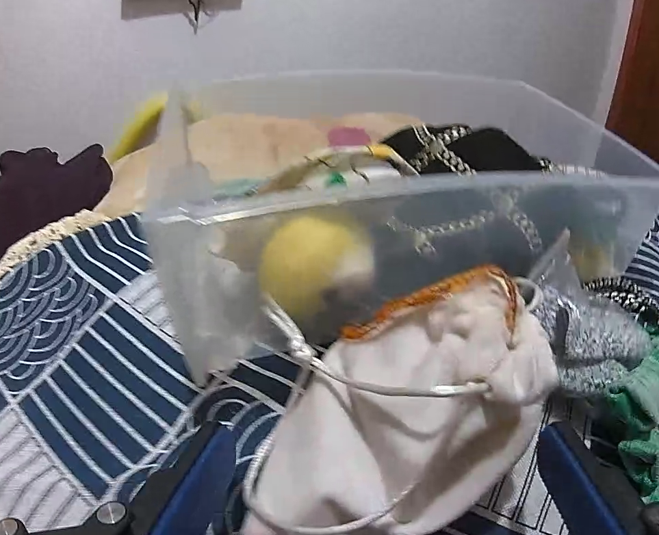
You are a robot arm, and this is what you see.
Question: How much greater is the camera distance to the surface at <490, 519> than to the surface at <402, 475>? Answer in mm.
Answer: approx. 21 mm

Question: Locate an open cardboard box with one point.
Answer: no open cardboard box in this image

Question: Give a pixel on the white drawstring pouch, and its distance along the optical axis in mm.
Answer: <406, 419>, 100 mm

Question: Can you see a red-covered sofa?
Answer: nope

